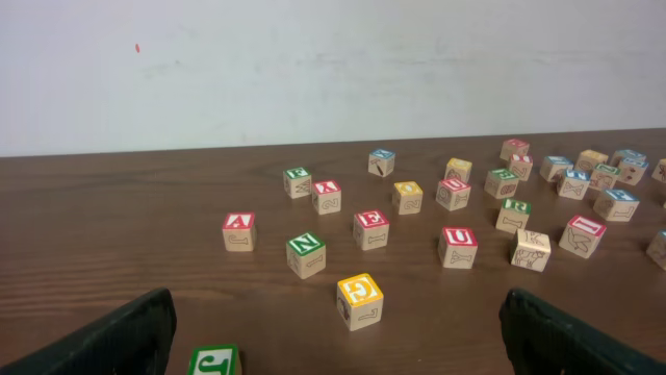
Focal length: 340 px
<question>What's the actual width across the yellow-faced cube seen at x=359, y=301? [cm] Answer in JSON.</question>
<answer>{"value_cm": 3.9}</answer>
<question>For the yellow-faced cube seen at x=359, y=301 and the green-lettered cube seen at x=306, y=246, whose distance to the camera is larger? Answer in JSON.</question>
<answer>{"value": "green-lettered cube"}</answer>
